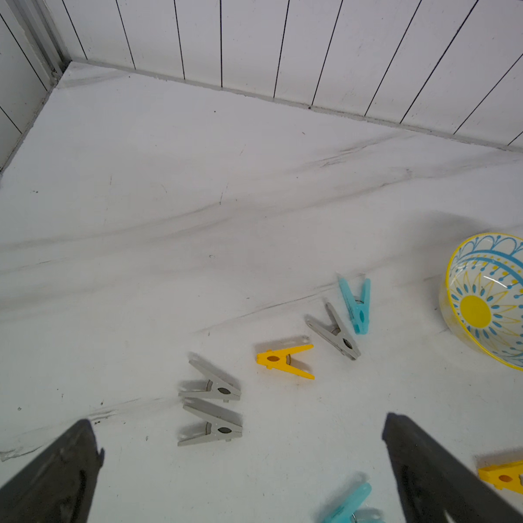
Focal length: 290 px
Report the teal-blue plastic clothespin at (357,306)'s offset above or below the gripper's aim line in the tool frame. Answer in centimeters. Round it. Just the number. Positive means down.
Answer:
8
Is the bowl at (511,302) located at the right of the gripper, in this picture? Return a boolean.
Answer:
True
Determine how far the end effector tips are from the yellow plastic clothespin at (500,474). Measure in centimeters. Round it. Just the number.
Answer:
30
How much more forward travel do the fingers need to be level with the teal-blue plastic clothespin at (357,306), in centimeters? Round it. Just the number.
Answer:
19
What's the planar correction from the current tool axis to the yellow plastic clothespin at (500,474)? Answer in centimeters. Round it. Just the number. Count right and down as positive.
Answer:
(23, 18)
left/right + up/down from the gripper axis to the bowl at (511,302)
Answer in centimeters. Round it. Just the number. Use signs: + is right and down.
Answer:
(29, 8)
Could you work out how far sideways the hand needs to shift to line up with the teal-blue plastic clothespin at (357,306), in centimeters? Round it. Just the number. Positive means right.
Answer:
13
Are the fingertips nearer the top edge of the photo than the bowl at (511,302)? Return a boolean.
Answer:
False
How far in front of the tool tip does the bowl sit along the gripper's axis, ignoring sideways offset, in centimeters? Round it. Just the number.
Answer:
19
